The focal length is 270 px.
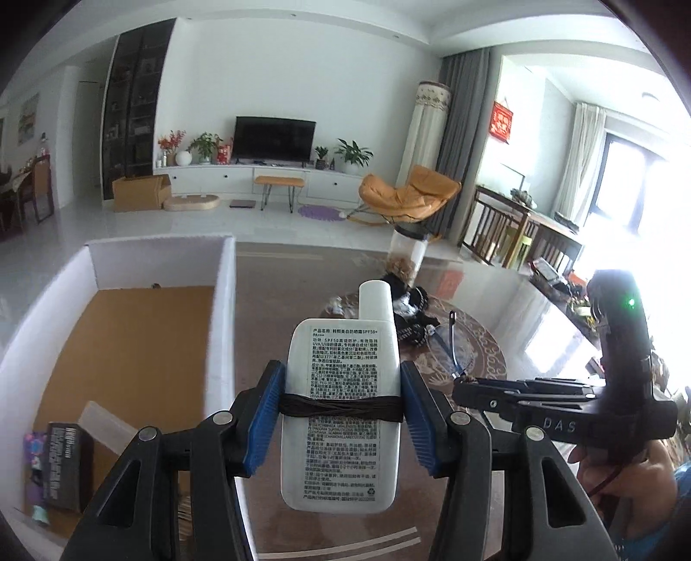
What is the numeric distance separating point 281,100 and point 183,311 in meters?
2.882

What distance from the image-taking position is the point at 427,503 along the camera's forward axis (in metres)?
0.208

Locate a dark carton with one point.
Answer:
[64,465]

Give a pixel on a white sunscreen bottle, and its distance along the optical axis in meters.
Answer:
(341, 460), 0.086 meters

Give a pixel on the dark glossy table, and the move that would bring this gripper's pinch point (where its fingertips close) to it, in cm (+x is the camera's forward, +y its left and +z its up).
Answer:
(302,284), offset (38.3, 7.1, 6.3)

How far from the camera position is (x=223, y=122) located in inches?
87.40

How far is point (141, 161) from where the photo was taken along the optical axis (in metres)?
2.102

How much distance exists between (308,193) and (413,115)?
5.093ft

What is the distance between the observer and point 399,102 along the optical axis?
2.454 meters

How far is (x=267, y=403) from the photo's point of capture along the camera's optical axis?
0.273ft

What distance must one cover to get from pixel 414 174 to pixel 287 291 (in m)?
2.537

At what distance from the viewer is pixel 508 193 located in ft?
8.156

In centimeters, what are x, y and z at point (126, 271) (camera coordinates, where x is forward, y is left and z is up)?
(35.2, 36.7, 4.8)

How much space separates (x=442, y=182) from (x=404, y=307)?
2.268 metres

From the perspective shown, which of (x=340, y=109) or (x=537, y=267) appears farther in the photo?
(x=340, y=109)

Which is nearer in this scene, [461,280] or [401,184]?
[461,280]

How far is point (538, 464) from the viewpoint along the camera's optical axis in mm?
44

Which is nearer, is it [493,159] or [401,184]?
[493,159]

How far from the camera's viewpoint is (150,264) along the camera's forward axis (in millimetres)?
366

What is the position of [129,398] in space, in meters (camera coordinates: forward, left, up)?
(0.230, 0.249, -0.118)

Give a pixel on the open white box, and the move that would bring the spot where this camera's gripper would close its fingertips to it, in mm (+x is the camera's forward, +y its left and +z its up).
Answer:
(227, 302), offset (141, 120, 32)
